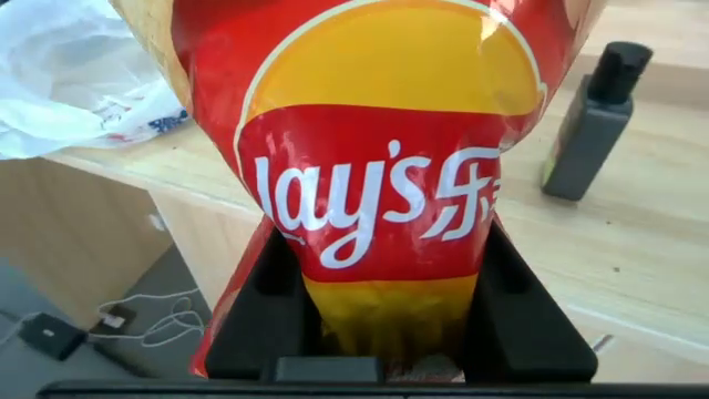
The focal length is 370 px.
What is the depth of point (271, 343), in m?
0.070
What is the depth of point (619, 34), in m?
0.524
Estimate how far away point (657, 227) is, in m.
0.312
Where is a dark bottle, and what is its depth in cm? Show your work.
Pixel: (594, 122)
Endpoints: (558, 197), (632, 44)
Span in pixels = √((632 - 558)² + (197 - 44)²) = 170 px
Physical span ≈ 13.3 cm
Depth = focal length × physical span / span in pixels = 370 × 13.3 / 170 = 28.9 cm
